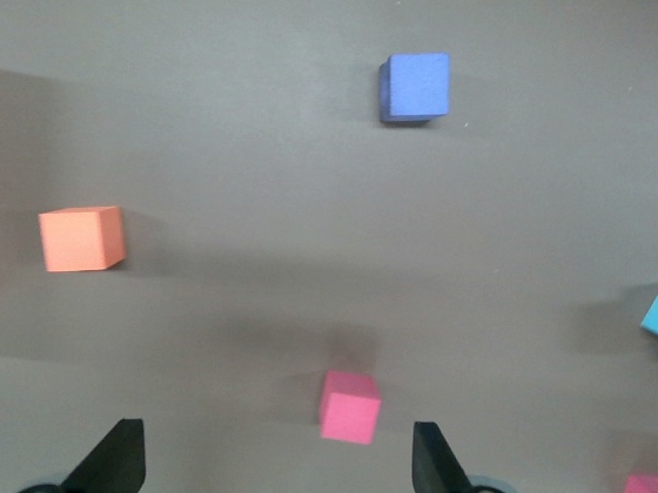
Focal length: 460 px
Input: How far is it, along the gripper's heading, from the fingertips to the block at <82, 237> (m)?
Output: 0.310 m along the approach axis.
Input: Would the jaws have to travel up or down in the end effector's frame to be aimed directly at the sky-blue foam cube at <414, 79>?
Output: Shift up.
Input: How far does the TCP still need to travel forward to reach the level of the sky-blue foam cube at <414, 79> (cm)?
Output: Around 30.8 cm forward.
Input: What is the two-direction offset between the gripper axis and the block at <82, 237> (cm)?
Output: It's 22.4 cm left and 5.8 cm up.
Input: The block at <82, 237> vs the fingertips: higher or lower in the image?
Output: The block at <82, 237> is higher in the image.
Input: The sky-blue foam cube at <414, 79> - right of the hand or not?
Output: Yes.
